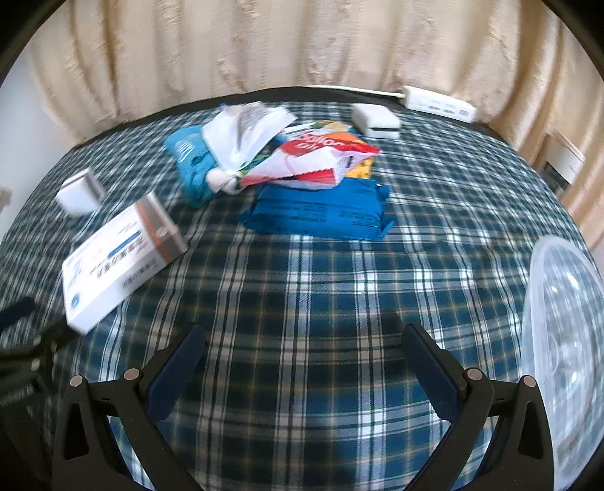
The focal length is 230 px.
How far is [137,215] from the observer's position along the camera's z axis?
13.6 centimetres

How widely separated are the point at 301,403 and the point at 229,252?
10.0 centimetres

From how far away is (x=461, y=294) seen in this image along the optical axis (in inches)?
4.97

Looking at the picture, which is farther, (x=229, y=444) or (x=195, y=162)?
(x=195, y=162)

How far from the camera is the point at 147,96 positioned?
0.328 metres

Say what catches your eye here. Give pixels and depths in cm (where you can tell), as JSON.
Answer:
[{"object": "clear plastic tub", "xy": [566, 340]}, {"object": "white power strip", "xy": [438, 99], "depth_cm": 32.8}]

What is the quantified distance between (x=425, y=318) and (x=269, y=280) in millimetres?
94

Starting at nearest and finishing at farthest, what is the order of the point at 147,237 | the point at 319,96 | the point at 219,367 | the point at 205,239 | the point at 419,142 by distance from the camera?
the point at 219,367 < the point at 147,237 < the point at 205,239 < the point at 419,142 < the point at 319,96

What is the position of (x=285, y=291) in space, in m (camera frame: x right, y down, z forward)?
(-0.009, 0.020, 0.130)

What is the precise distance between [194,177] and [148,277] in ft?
0.266

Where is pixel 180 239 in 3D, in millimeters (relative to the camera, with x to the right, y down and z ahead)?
(-76, -11, 132)

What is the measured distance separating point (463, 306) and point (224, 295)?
0.148m

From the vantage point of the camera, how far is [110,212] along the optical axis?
17.7cm

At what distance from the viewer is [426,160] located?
0.223 m

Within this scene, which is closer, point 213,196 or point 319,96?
point 213,196

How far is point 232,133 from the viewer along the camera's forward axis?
0.163 meters

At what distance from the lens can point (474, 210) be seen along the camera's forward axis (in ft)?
0.572

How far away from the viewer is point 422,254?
0.145m
